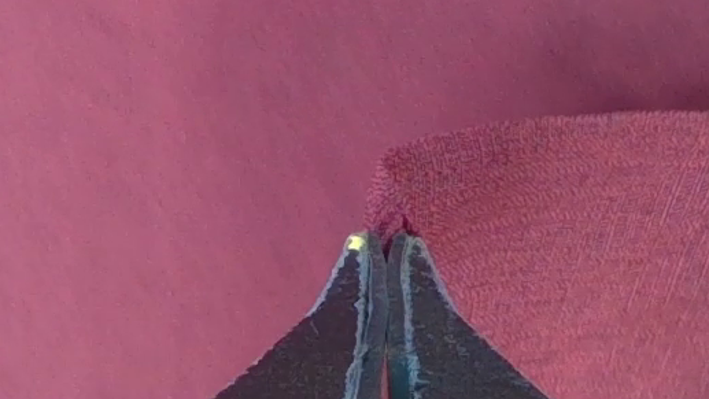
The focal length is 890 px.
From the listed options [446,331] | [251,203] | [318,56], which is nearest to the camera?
[446,331]

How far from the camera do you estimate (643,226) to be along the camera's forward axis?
20.8cm

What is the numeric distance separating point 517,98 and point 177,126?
0.115 m

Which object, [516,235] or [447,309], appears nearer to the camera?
[447,309]

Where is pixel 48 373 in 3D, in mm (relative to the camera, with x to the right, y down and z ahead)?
(-116, 66, 348)

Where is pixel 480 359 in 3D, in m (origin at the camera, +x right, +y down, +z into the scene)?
(0.013, 0.017, 0.094)

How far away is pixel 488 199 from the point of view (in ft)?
0.667

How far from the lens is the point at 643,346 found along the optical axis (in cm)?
21.7

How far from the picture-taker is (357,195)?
11.01 inches

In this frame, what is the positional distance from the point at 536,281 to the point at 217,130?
12.7cm

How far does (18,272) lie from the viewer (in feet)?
1.117

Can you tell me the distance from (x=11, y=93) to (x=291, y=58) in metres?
0.112

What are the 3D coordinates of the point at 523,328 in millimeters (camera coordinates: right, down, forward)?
(41, 31, 214)

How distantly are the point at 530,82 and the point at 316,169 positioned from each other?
0.074 m

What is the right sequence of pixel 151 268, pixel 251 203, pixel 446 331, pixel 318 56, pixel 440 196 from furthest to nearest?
1. pixel 151 268
2. pixel 251 203
3. pixel 318 56
4. pixel 440 196
5. pixel 446 331

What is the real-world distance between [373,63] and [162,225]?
98mm

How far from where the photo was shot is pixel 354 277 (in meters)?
0.123

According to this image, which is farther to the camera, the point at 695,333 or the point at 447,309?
the point at 695,333

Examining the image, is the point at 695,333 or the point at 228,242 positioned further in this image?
the point at 228,242

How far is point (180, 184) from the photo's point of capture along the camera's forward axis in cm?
30.3

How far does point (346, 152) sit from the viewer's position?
0.277 meters

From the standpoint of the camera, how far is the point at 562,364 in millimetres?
218
